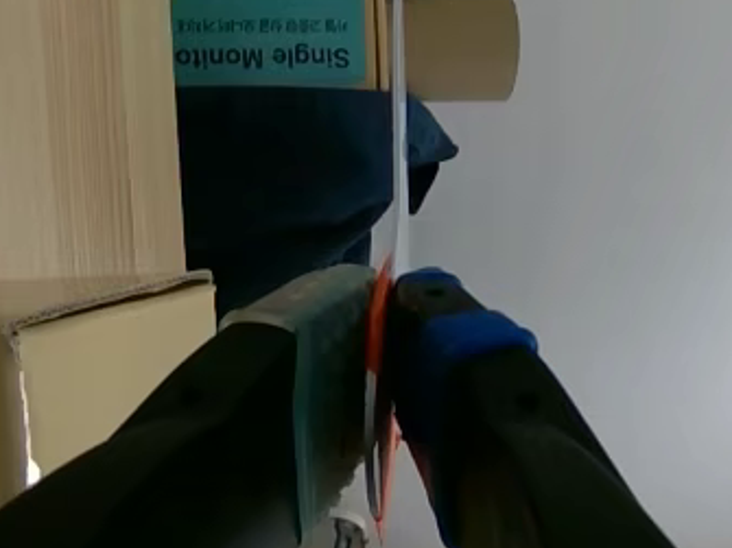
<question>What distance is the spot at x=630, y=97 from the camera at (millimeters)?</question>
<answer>1156 mm</answer>
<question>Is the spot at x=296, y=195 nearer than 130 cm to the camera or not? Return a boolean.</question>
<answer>true</answer>
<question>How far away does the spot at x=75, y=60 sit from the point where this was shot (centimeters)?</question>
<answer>40.0 cm</answer>
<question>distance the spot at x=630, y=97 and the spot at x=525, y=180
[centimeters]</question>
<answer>21.6 cm</answer>
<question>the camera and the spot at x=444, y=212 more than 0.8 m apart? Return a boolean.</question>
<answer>true</answer>
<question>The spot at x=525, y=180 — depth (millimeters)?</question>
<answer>1305 mm</answer>
